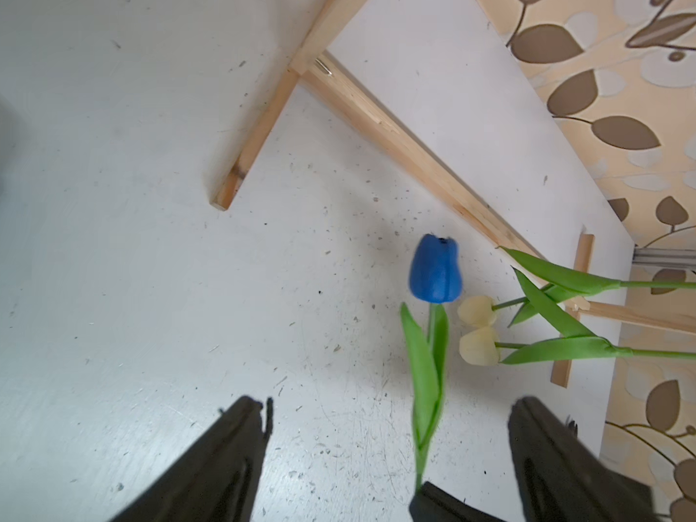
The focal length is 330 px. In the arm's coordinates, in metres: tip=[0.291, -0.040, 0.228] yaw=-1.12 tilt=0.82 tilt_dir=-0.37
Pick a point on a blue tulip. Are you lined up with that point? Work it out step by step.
Blue tulip: at (434, 273)
Where the gripper would land if lowered straight down: (224, 307)
Gap right in the picture ≈ 0.106 m
Gap up in the picture ≈ 0.029 m
Picture right, in the arm's axes = (cos(yaw), sin(yaw)) = (cos(-1.12), sin(-1.12)) = (0.436, -0.900)
Picture up, in the arm's axes = (-sin(yaw), cos(yaw)) = (0.900, 0.436)
Move = gap right * picture right + gap up * picture up = 0.106 * (0.436, -0.900) + 0.029 * (0.900, 0.436) = (0.072, -0.083) m
New position = tip + move = (0.291, -0.040) + (0.072, -0.083) = (0.363, -0.123) m
Distance to move = sqrt(0.072^2 + (-0.083)^2) = 0.110 m
Lined up (within 0.02 m)? 0.110 >= 0.02, so no
